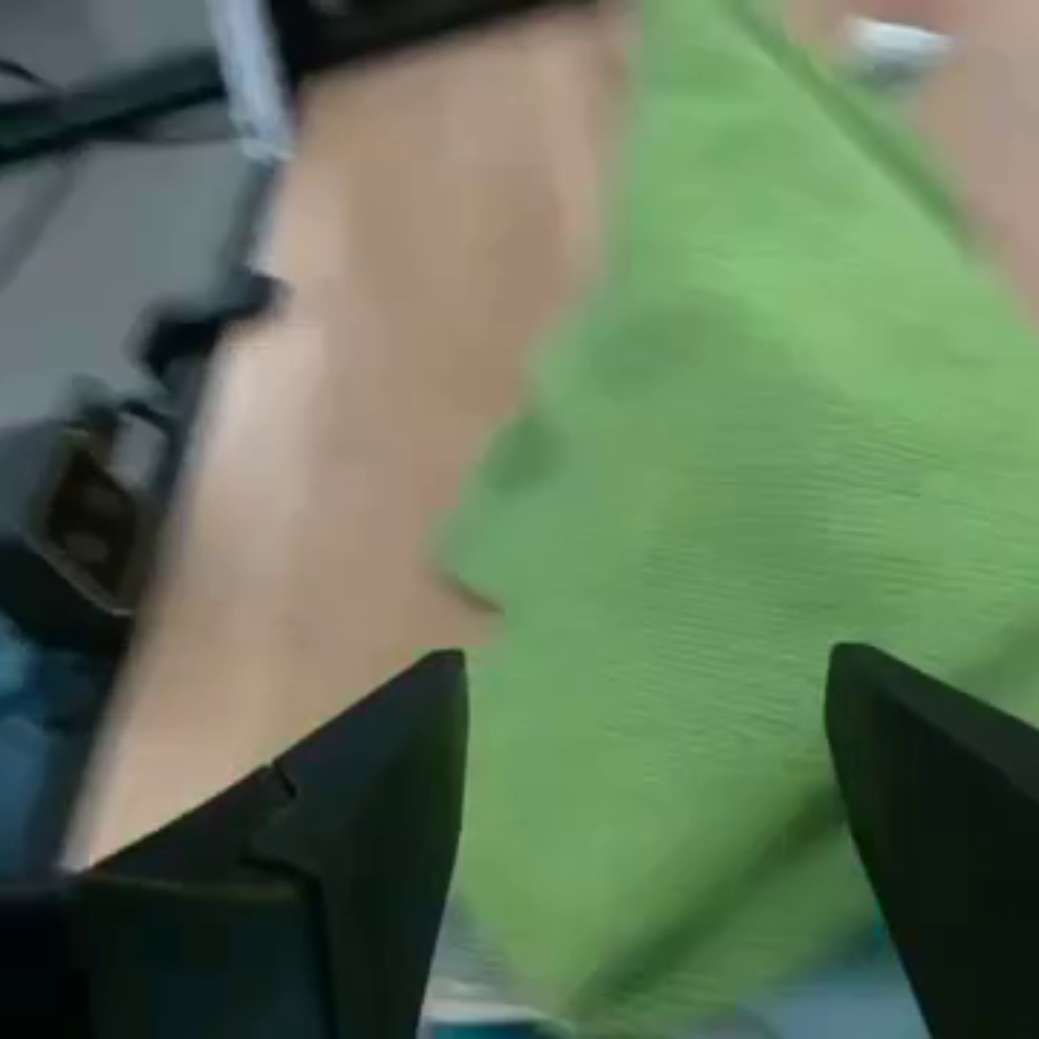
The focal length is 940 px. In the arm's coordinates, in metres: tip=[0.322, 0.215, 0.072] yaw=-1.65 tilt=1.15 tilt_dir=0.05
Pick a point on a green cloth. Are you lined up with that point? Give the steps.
Green cloth: at (818, 463)
Going straight down, the gripper lands at: (720, 891)
Error right in the picture ≈ 0.029 m
Error up in the picture ≈ 0.062 m
Picture right, in the arm's axes = (cos(yaw), sin(yaw)) = (cos(-1.65), sin(-1.65)) = (-0.079, -0.997)
Picture up, in the arm's axes = (-sin(yaw), cos(yaw)) = (0.997, -0.079)
Move = error right × picture right + error up × picture up = 0.029 × (-0.079, -0.997) + 0.062 × (0.997, -0.079) = (0.060, -0.034) m
New position = tip + move = (0.322, 0.215) + (0.060, -0.034) = (0.382, 0.181) m
Length of the move = √(0.060² + (-0.034)²) = 0.069 m
Lined up (within 0.02 m)? 0.069 ≥ 0.02, so no
